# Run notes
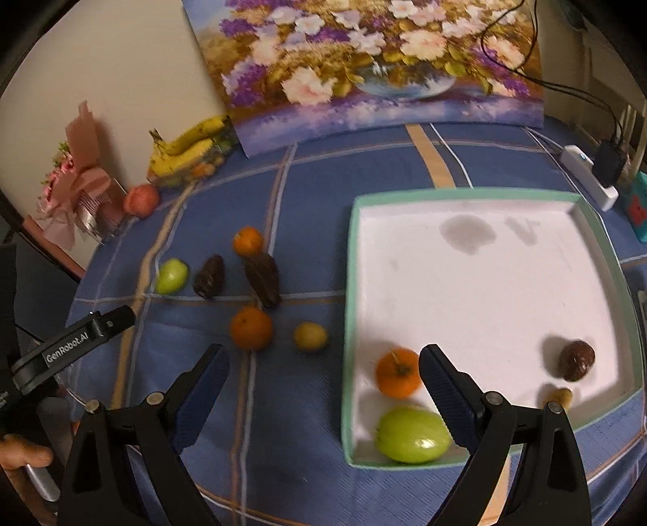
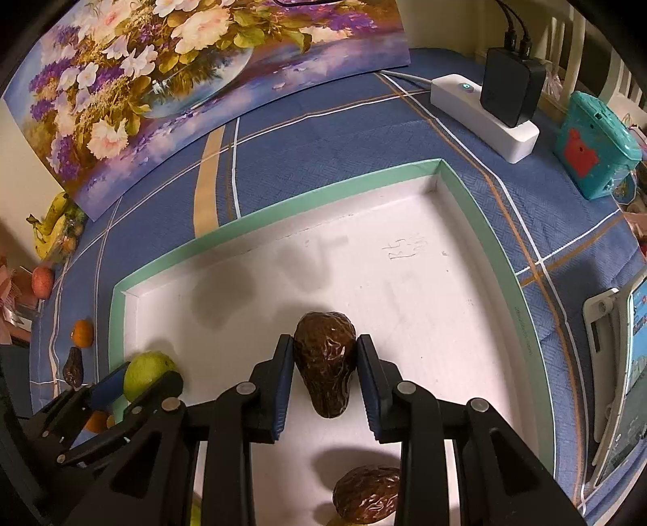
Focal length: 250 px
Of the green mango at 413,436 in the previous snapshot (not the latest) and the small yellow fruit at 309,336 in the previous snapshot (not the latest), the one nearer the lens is the green mango.
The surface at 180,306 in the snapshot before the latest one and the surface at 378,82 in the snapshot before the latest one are 43.3 centimetres apart.
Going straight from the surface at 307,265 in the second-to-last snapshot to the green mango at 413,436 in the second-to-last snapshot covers 18.3 centimetres.
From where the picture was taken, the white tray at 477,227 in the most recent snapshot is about 12.3 centimetres away.
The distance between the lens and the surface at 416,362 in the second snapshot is 12.5 centimetres.
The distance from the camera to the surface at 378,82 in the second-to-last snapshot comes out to 29.4 centimetres.
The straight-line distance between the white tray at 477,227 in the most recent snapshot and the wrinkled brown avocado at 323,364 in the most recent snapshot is 11.4 centimetres.
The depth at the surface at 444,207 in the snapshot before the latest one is 22.6 centimetres.
